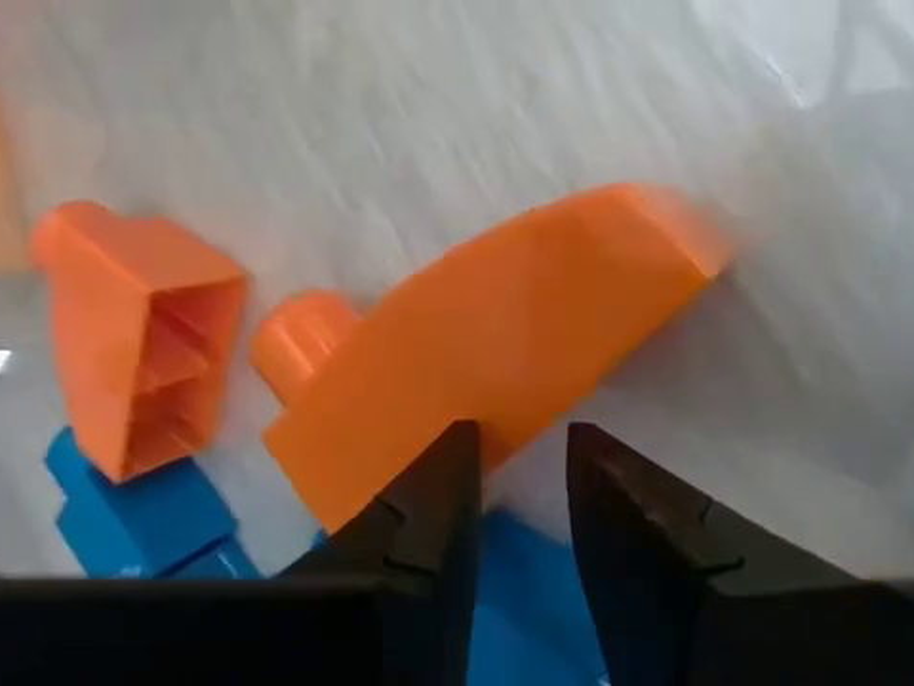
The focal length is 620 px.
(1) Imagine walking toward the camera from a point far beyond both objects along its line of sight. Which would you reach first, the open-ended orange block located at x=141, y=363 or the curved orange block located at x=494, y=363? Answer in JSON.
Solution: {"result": "the open-ended orange block"}
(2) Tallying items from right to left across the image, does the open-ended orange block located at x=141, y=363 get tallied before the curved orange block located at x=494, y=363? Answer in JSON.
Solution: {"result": "no"}
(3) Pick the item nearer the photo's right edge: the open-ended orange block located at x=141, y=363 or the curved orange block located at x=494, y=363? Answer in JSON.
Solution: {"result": "the curved orange block"}
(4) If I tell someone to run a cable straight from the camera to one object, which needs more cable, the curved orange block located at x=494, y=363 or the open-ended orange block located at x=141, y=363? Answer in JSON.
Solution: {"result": "the open-ended orange block"}
